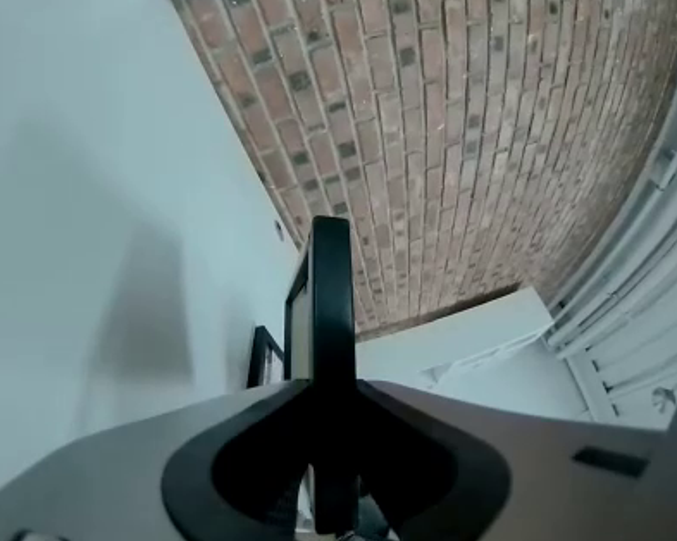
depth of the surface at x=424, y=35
41.3 centimeters
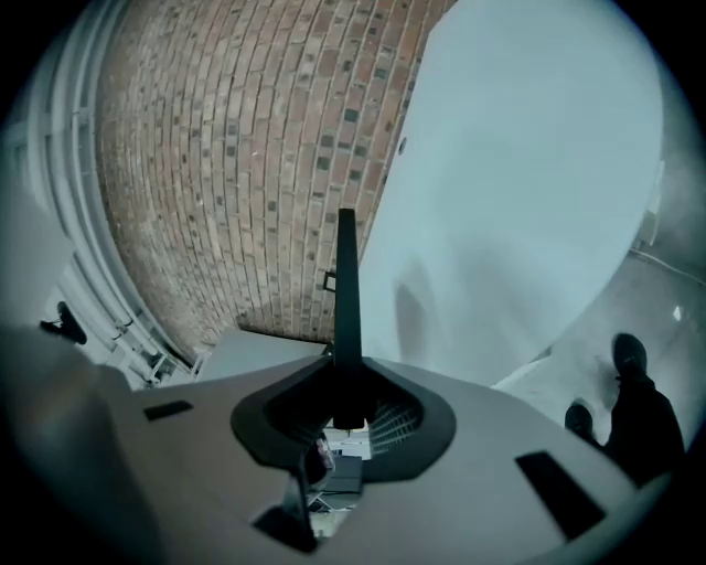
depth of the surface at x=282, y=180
54.1 centimeters
